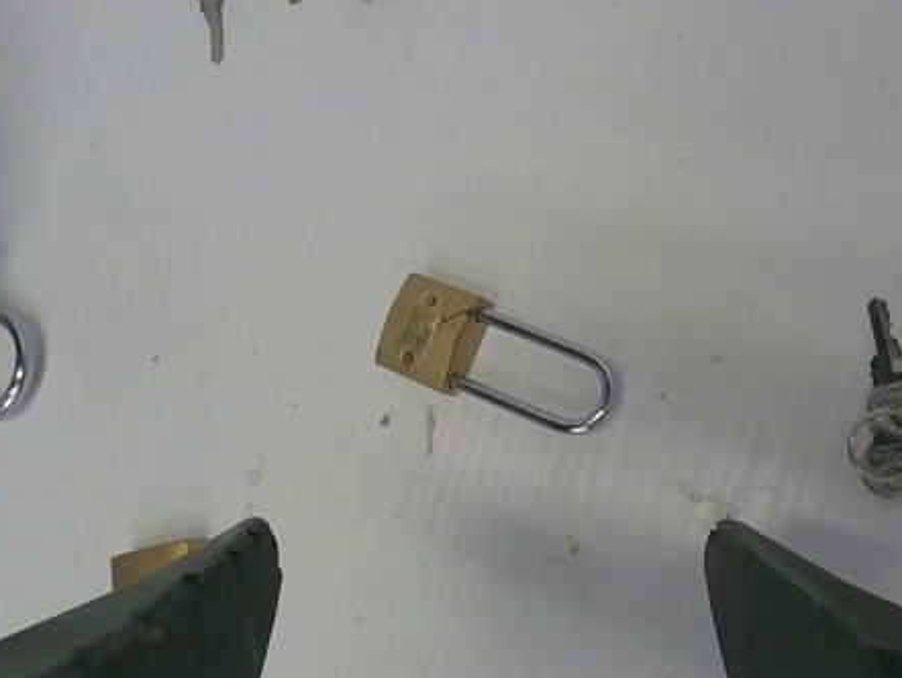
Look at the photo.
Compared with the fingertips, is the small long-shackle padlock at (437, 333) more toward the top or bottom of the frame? The small long-shackle padlock at (437, 333) is nearer the top of the frame than the fingertips.
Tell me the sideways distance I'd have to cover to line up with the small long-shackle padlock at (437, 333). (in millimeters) Around 17 mm to the left.
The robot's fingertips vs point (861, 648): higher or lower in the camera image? The robot's fingertips are higher in the camera image.
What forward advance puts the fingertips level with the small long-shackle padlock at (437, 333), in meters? Roughly 0.088 m ahead of the tips.
